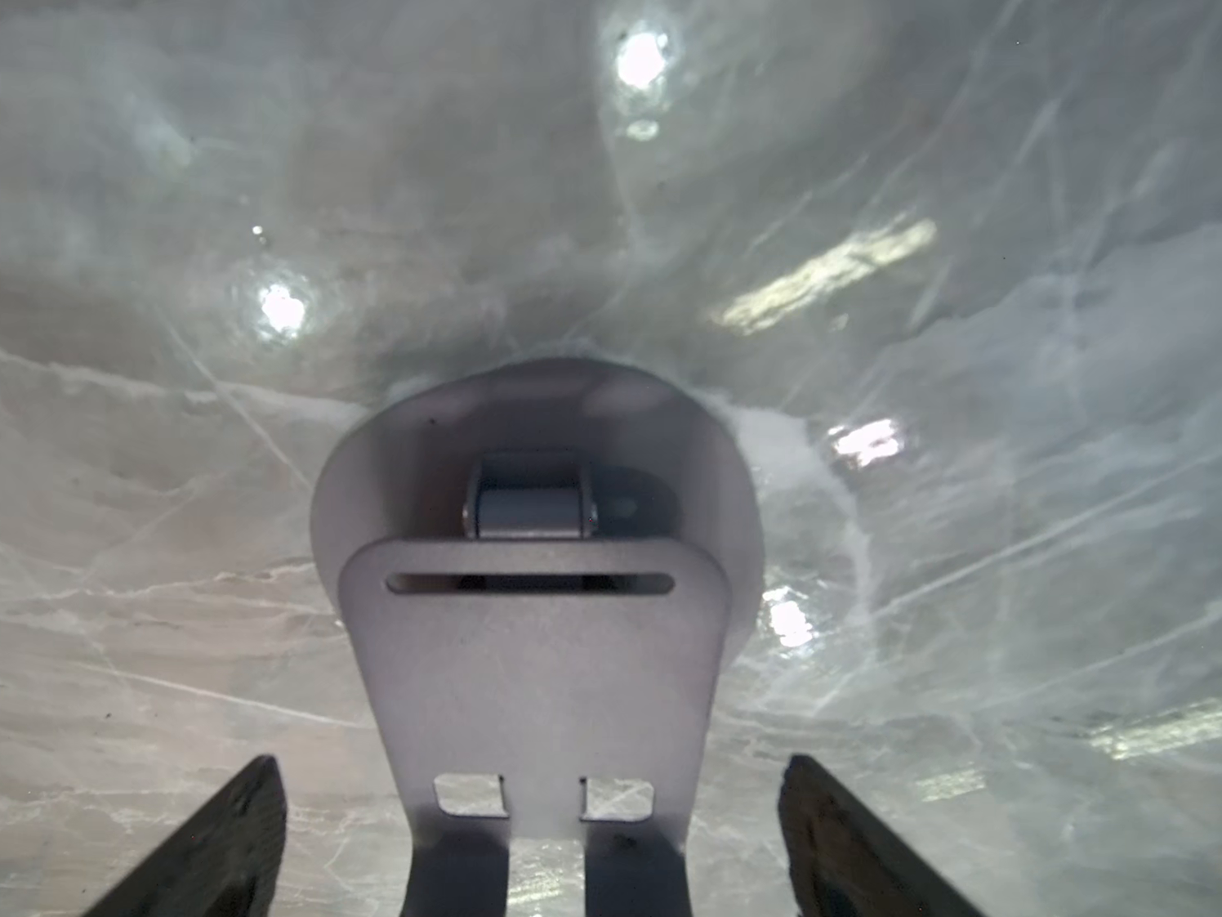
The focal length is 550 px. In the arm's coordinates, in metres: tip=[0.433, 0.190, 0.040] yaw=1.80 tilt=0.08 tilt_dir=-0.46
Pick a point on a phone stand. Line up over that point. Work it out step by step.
Phone stand: pixel (531, 673)
Spot straight below the gripper: (539, 738)
Gap right in the picture ~ -0.002 m
Gap up in the picture ~ 0.017 m
Picture right, in the arm's axes = (cos(yaw), sin(yaw)) = (cos(1.80), sin(1.80)) = (-0.227, 0.974)
Picture up, in the arm's axes = (-sin(yaw), cos(yaw)) = (-0.974, -0.227)
Move = gap right * picture right + gap up * picture up = -0.002 * (-0.227, 0.974) + 0.017 * (-0.974, -0.227) = (-0.016, -0.006) m
Target = tip + move = (0.433, 0.190) + (-0.016, -0.006) = (0.417, 0.184) m
Distance to move = sqrt((-0.016)**2 + (-0.006)**2) = 0.017 m
Lined up before moving (within 0.02 m)? 0.017 < 0.02, so yes
